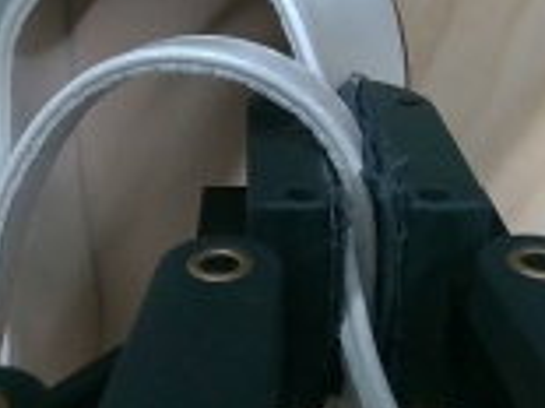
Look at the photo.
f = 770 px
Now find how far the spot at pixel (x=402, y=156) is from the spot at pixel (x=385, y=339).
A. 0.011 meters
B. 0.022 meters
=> B.
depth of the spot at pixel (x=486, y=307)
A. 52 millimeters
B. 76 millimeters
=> B.
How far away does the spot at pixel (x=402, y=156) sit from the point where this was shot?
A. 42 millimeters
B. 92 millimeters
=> B.
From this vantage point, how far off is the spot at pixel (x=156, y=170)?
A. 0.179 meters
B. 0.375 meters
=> A.
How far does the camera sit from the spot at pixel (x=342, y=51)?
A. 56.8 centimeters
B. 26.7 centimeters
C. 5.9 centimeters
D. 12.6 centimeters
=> D.
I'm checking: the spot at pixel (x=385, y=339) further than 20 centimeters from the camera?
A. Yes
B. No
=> B.
